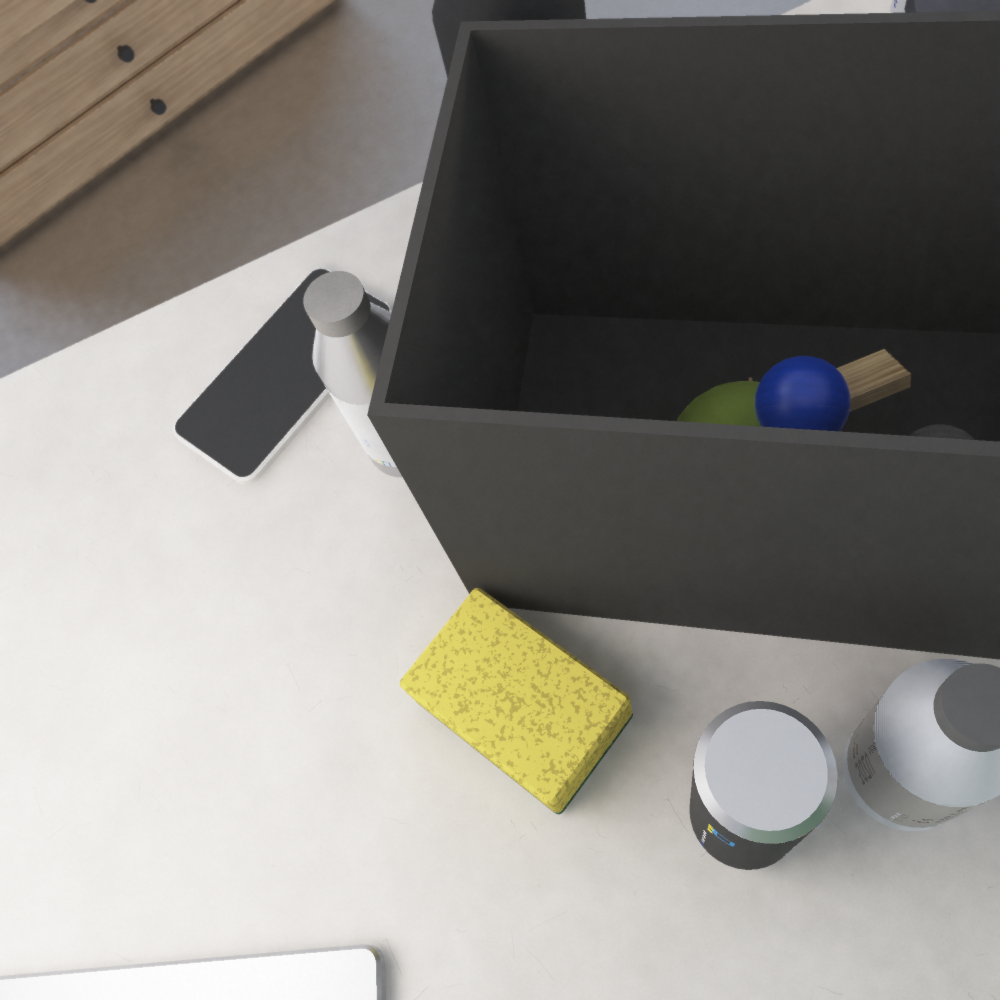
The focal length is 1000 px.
Input: Please give distance of the sponge at [518, 699] from the bottle at [928, 746]. In millimetres, please. Return JSON.
Output: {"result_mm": 194}
Input: Please give distance of the surface at [978, 625] from the can at [759, 783]. In millimetres, please. Return JSON.
Output: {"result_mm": 164}
Input: Please give distance of the phone at [260, 394] from the surface at [483, 431]. In millimetres, please. Return JSON.
Output: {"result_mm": 313}
